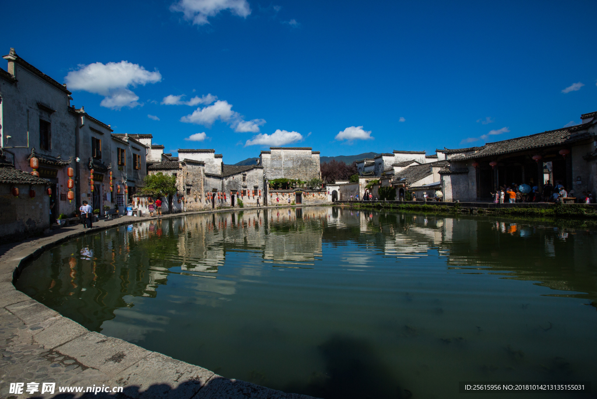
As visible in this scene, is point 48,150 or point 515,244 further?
point 48,150

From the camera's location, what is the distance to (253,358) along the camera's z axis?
109 inches

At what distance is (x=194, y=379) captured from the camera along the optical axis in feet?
7.11

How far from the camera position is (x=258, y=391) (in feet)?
6.61

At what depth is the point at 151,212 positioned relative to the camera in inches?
814

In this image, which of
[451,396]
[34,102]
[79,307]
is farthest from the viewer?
[34,102]

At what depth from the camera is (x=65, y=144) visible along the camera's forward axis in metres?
14.4

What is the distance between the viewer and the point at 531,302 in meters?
3.84

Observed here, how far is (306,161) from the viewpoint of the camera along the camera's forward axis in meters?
44.2

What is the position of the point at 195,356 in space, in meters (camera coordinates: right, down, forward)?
(-0.94, 1.43, 2.82)

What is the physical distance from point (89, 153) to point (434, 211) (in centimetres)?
2069

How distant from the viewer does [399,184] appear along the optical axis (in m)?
29.1

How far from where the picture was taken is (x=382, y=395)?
229 cm

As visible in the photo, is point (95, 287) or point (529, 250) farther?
point (529, 250)

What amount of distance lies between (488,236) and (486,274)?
15.8 ft

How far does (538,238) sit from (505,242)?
135 cm

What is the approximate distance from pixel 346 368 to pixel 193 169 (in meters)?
26.6

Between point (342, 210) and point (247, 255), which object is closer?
point (247, 255)

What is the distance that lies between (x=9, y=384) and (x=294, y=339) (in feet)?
7.24

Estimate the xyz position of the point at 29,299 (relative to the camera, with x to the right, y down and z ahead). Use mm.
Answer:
(-3330, 1234, 3818)

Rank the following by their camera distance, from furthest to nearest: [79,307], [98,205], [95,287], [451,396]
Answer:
1. [98,205]
2. [95,287]
3. [79,307]
4. [451,396]

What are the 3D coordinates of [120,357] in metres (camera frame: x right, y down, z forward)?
(-1.42, 1.26, 2.47)

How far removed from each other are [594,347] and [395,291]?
6.64 feet
